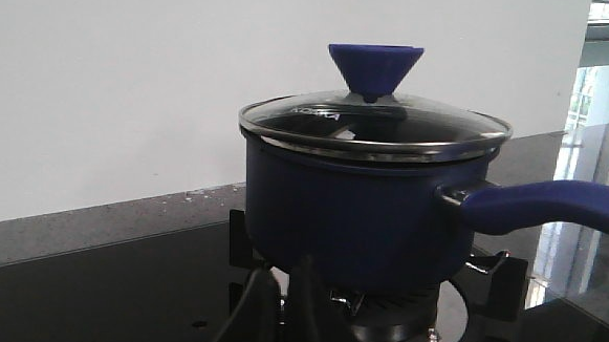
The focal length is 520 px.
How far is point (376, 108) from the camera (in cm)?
31.9
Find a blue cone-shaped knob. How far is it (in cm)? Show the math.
Pixel: (373, 70)
Opposite edges: (374, 96), (376, 46)
Size in the image = sqrt((376 - 374)**2 + (96 - 46)**2) = 50 px
Actual size ~ 3.2 cm
Depth = focal length * actual size / size in the image = 520 * 3.2 / 50 = 33.3 cm
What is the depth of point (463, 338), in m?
0.361
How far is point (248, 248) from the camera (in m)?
0.416
